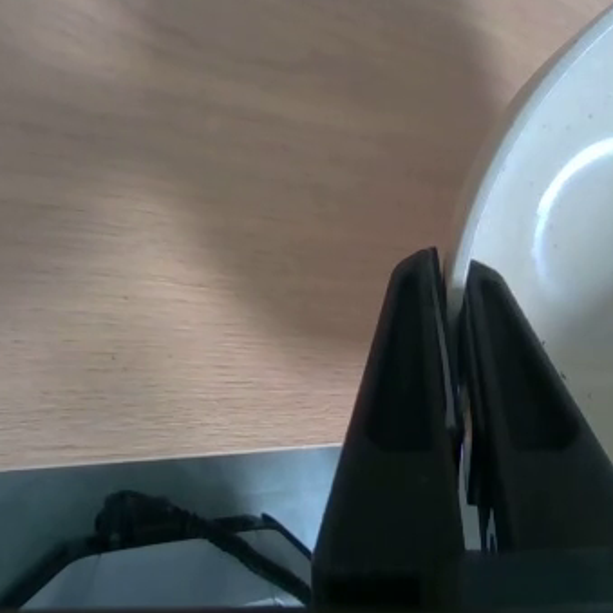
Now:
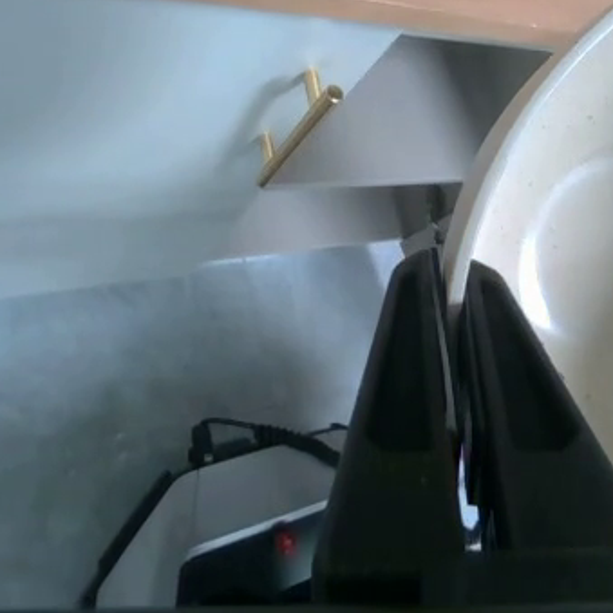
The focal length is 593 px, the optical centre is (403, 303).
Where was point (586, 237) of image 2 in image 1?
moved
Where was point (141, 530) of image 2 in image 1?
out of view
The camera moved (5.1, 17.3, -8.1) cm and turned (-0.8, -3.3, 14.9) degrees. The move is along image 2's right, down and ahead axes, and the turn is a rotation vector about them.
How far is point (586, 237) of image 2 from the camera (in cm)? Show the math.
Same point in image 1: it moved, so can't triangulate
Estimated depth ~ 17.7 cm
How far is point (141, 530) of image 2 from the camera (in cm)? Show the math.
Same point in image 1: out of view, so can't triangulate
Estimated depth ~ 64.5 cm
